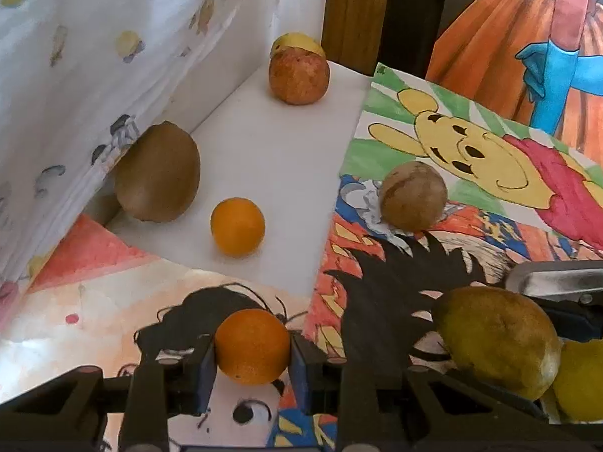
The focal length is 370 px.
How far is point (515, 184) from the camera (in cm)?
29.8
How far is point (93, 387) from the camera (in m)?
0.085
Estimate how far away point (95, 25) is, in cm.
13.6
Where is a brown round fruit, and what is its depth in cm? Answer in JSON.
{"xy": [411, 194], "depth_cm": 22.2}
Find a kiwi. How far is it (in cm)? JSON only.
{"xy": [155, 180], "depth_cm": 20.6}
